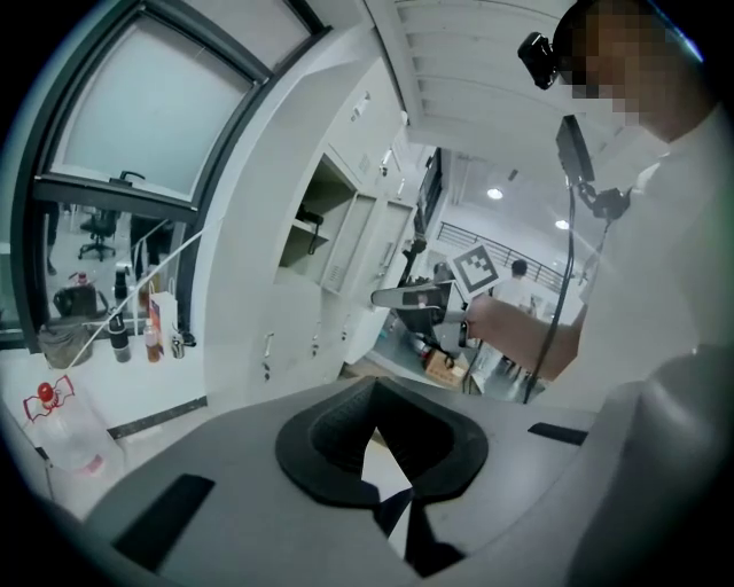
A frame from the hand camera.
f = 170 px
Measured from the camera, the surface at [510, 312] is 22.6 cm away.
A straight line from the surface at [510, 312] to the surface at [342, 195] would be 72.3 cm long.
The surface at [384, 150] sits 64.7 cm from the camera.
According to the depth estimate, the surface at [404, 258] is 149.1 cm from the camera.
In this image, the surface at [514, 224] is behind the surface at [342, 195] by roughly 418.5 cm.
